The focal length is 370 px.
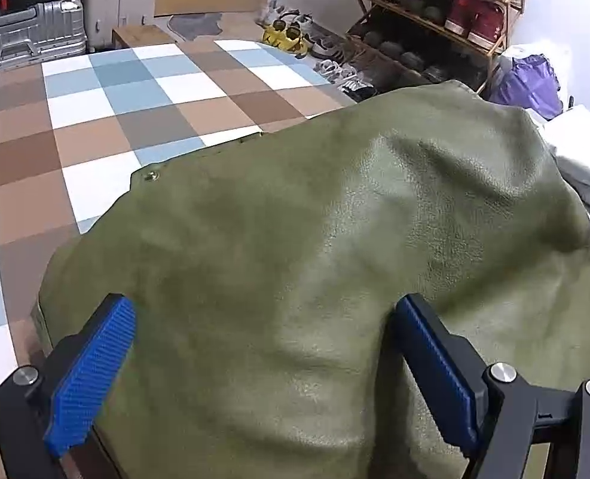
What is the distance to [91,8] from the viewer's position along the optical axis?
3.029ft

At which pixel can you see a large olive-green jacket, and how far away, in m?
(324, 272), 0.108 m

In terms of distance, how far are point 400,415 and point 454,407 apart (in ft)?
0.090

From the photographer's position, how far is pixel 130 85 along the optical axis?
328mm

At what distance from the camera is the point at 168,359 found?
0.102 meters

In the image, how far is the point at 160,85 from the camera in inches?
13.44

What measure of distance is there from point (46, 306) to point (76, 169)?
0.157m

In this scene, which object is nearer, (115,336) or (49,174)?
(115,336)

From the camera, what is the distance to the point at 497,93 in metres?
1.091

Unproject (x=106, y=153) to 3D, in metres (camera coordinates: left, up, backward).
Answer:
(0.147, 0.065, -0.256)

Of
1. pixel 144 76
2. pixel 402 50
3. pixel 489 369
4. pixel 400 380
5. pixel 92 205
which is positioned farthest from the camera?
pixel 402 50

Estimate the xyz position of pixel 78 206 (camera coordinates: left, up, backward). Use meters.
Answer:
(0.145, 0.019, -0.216)

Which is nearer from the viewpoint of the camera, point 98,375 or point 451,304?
point 98,375

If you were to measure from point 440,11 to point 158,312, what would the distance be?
1412 mm

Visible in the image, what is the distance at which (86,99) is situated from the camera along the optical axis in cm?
29.5

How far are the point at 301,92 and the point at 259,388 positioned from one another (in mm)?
374

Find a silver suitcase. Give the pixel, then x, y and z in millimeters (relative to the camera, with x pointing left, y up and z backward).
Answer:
[20, 39], at (770, 544, -703)

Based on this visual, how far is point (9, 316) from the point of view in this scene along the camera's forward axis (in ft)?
0.508

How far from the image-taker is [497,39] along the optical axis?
1008mm
